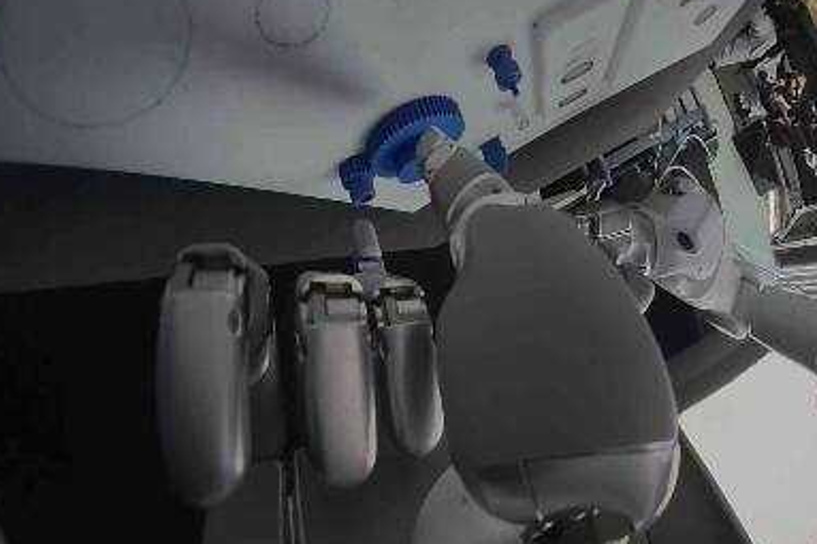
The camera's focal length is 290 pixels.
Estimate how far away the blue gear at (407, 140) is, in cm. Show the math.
Real span ≈ 5.5 cm
Edges: (375, 173), (449, 99)
Apparent span = √((449 - 375)² + (173 - 99)²) = 105 px
Depth = focal length × real span / apparent span = 290 × 5.5 / 105 = 15.2 cm
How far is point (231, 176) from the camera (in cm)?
11.7
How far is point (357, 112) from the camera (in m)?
0.129
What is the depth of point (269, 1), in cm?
6.1
